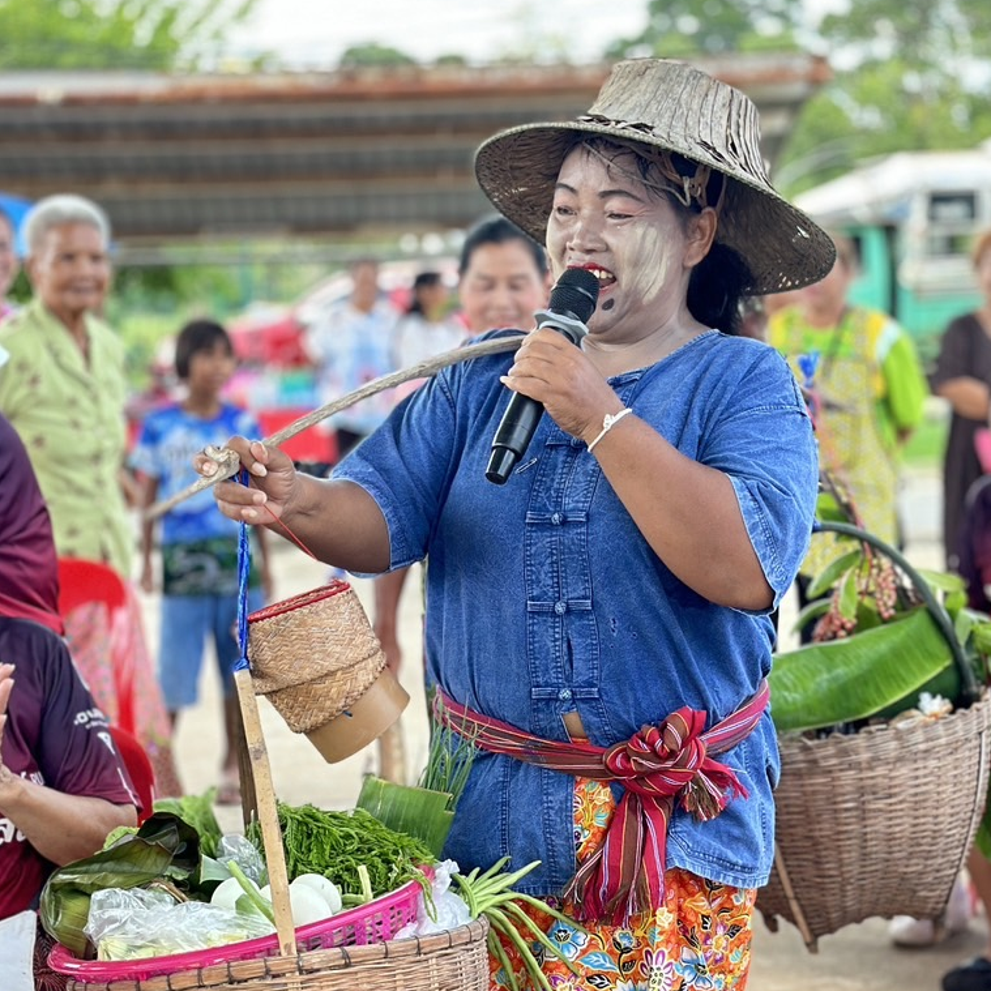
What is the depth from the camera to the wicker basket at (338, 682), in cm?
274.8
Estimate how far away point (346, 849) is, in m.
2.771
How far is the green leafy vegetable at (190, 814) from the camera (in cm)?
288.5
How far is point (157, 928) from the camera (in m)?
2.615
